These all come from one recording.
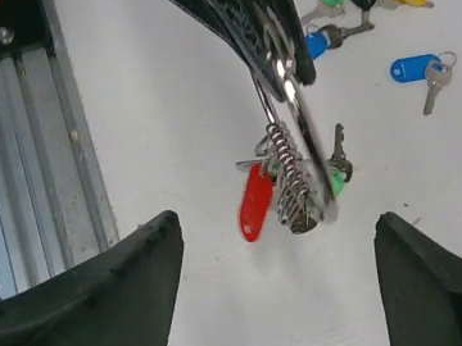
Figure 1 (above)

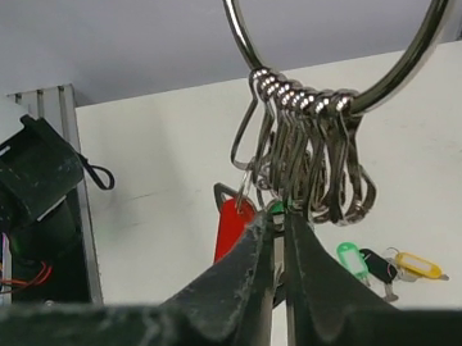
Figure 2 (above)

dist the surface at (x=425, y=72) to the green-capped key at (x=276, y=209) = 73 cm
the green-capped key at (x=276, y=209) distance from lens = 15 cm
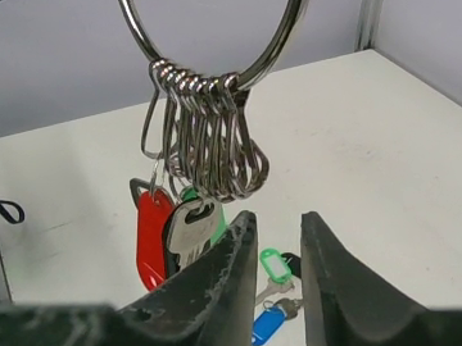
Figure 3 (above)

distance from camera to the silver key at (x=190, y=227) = 18 cm
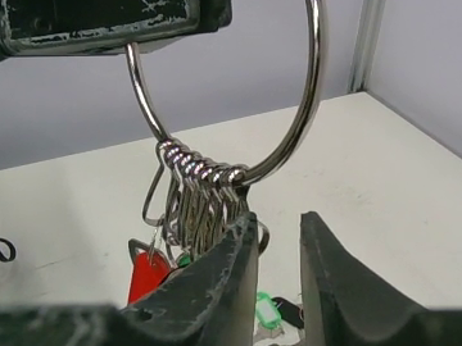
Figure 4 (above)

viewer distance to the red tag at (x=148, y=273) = 19 cm
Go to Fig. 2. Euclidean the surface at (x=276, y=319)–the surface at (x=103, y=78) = 49 cm
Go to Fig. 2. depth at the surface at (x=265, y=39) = 82 cm
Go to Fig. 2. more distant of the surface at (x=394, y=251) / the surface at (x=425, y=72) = the surface at (x=425, y=72)
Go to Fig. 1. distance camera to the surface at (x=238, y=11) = 14 cm
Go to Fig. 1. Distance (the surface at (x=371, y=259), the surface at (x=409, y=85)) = 16 cm
